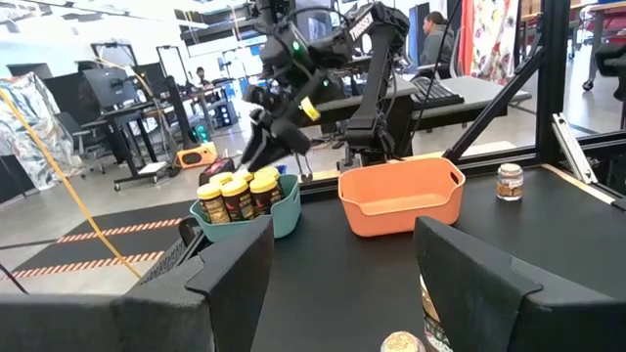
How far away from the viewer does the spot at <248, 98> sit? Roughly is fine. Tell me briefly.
In camera coordinates, the spot at <248, 98> has a depth of 495 mm.
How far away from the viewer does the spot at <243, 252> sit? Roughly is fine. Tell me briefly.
In camera coordinates, the spot at <243, 252> has a depth of 78 mm.
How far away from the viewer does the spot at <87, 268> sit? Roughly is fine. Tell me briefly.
In camera coordinates, the spot at <87, 268> has a depth of 2353 mm.
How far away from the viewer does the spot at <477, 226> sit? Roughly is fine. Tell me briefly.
In camera coordinates, the spot at <477, 226> has a depth of 519 mm.
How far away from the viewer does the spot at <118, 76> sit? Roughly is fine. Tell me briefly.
In camera coordinates, the spot at <118, 76> has a depth of 3719 mm.
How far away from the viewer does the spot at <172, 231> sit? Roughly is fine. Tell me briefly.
In camera coordinates, the spot at <172, 231> has a depth of 2655 mm.
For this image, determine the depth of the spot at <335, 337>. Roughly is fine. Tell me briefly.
Relative to the camera, the spot at <335, 337> sits at a depth of 373 mm.
